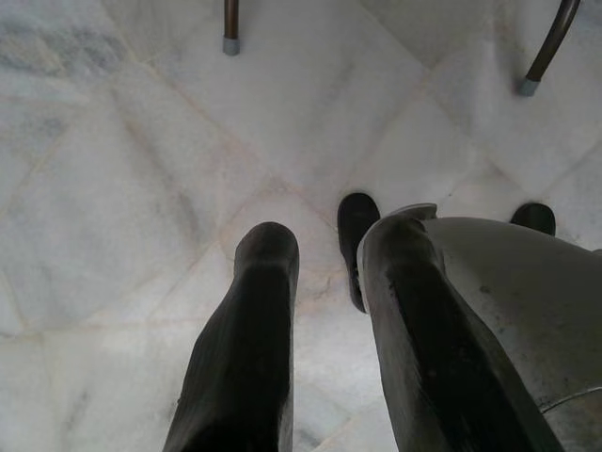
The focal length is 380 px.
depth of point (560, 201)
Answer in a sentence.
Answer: The estimated depth of point (560, 201) from the camera is 59.1 centimetres.
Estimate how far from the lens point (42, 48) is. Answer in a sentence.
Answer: The scene depth at point (42, 48) is 60.2 centimetres.
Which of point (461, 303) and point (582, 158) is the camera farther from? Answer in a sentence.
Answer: As for point (461, 303) and point (582, 158), the farther away is point (582, 158).
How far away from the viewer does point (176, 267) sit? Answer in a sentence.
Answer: Relative to the camera, point (176, 267) sits at a depth of 61.9 centimetres.
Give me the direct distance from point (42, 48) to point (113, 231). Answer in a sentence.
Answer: Measured in 3D, the distance from point (42, 48) to point (113, 231) is 30.6 centimetres.
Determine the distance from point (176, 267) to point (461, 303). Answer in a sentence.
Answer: The Euclidean distance from point (176, 267) to point (461, 303) measures 60.0 centimetres.
